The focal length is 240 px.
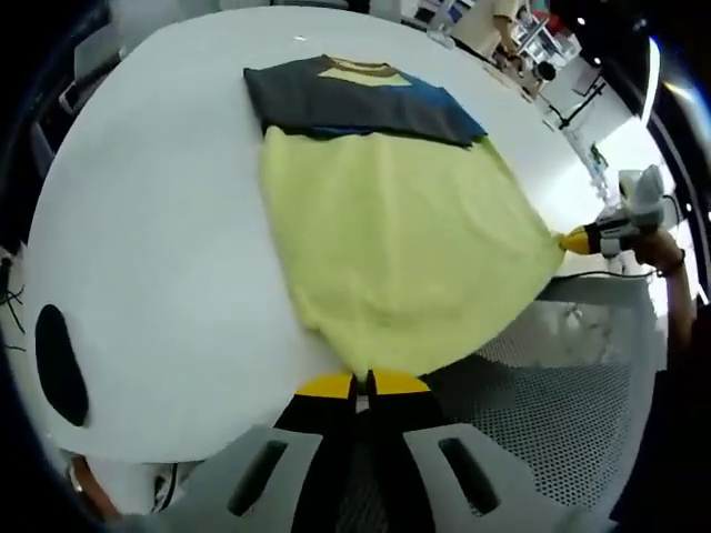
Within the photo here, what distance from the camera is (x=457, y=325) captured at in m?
0.162

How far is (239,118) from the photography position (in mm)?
181

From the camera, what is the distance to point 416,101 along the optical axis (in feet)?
0.904

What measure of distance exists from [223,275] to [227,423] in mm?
97

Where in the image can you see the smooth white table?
[156, 244]

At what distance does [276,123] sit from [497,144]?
0.372m

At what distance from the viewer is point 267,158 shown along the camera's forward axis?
0.173 meters

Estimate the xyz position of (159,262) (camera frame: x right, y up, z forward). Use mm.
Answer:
(-143, 3, 121)

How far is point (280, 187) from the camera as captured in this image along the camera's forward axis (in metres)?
0.169

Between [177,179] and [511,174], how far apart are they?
437 millimetres

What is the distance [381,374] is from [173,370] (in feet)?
0.429

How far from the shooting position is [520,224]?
260mm

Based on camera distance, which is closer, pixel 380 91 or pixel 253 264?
pixel 253 264

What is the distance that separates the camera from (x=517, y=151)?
0.368 meters

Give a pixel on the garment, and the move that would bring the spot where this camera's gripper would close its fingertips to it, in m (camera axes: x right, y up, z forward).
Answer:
(401,257), offset (0.033, 0.057, 0.051)

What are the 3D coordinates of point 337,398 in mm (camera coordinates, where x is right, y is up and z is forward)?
(-10, -53, 84)

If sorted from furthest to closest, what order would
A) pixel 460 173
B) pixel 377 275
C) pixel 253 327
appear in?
pixel 460 173 > pixel 377 275 > pixel 253 327

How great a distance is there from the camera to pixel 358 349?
130 millimetres
